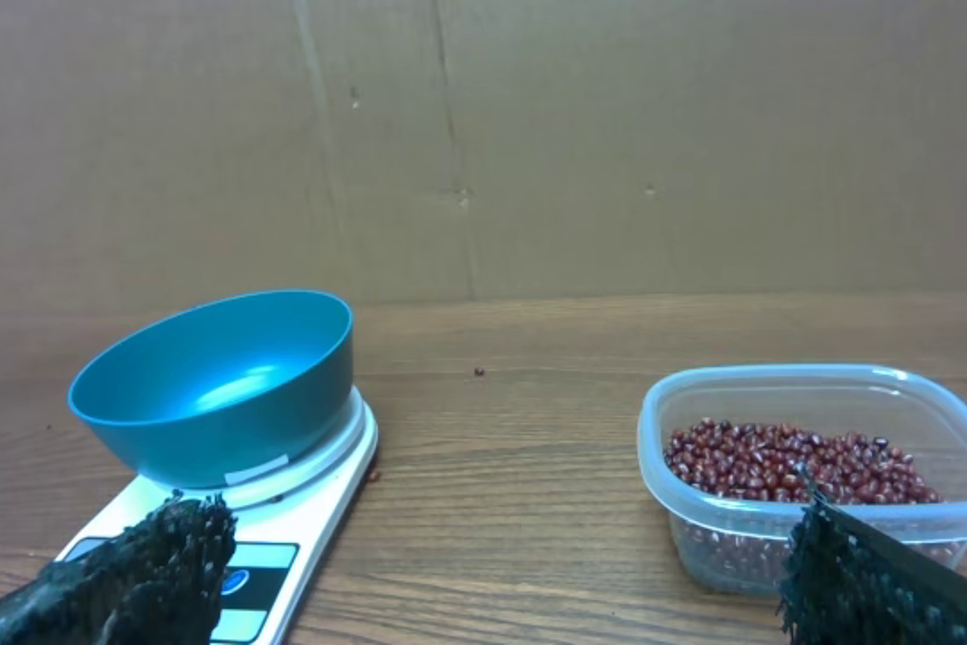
Operator: Relative to the hand, does the round deep blue bowl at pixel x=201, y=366 fall on the left or right?
Robot: left
Operator: Relative to my fingertips, how far to the side is the white scale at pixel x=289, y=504? Roughly is fine.
Robot: left: 137 millimeters
Operator: How far ahead of the fingertips is the round deep blue bowl, measured along the gripper's pointing direction? Roughly is fine.
Robot: 301 millimeters
Operator: How far must the jaws travel forward to reach the level of the white scale? Roughly is fine.
Robot: 196 millimeters
